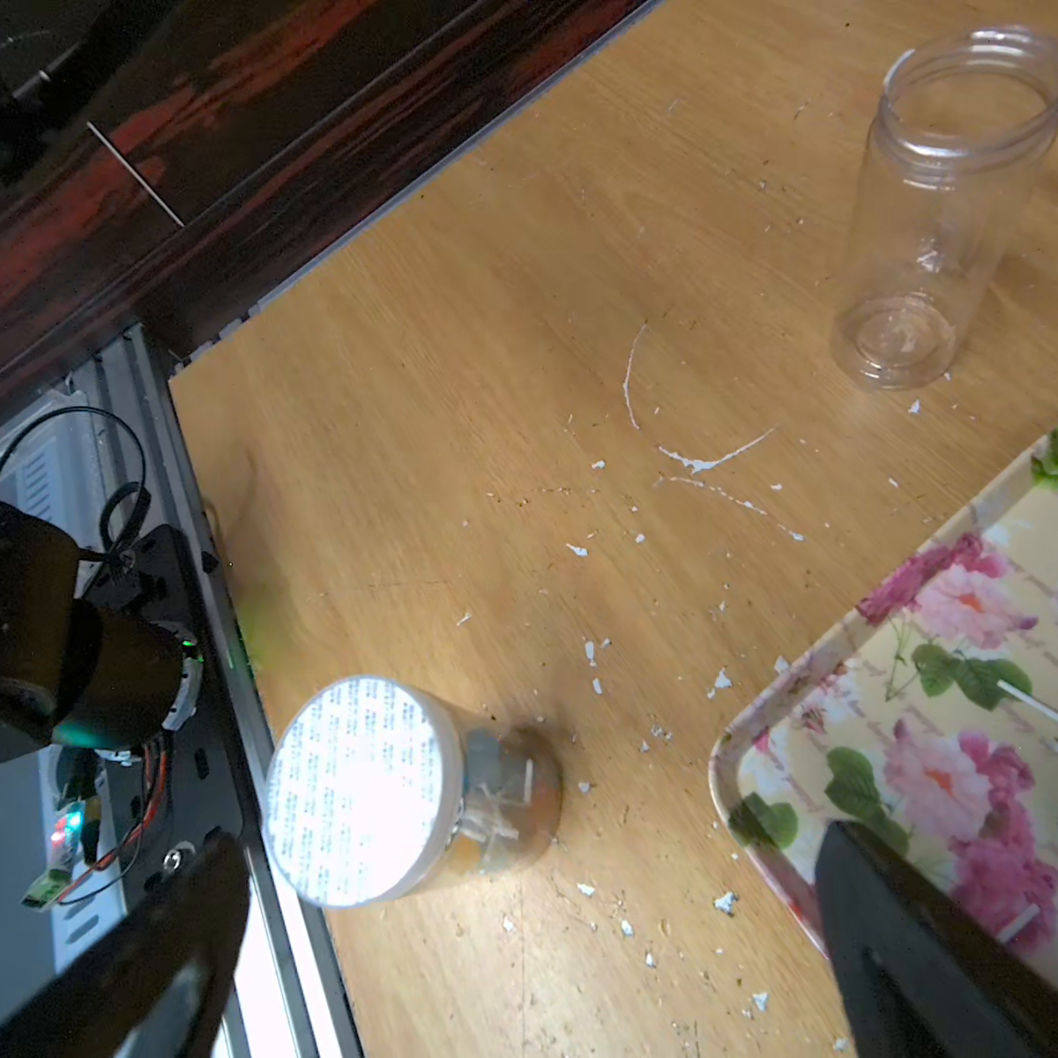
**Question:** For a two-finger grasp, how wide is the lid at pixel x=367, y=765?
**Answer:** approximately 5.5 centimetres

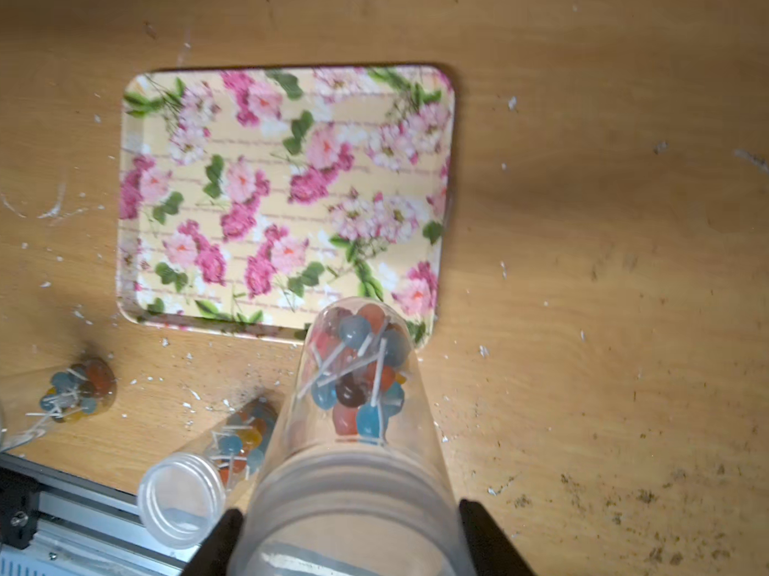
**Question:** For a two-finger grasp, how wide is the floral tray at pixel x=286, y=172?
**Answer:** approximately 29.5 centimetres

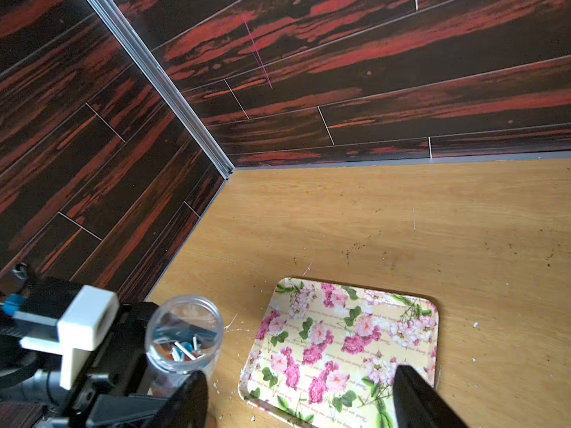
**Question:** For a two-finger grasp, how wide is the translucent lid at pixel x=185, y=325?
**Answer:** approximately 5.3 centimetres

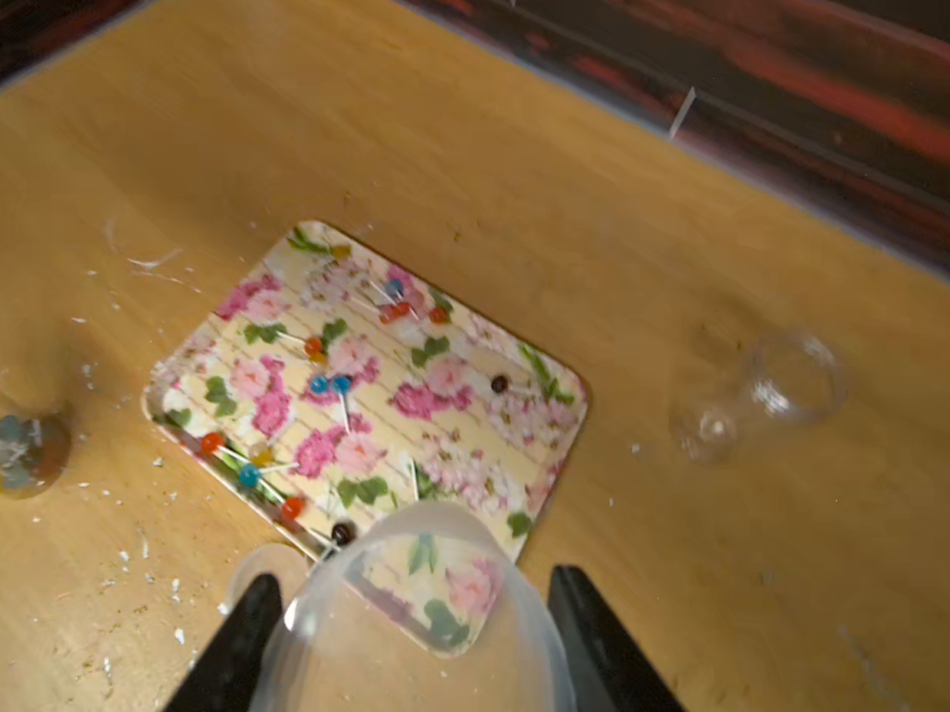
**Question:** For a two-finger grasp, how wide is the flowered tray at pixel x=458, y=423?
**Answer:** approximately 29.8 centimetres

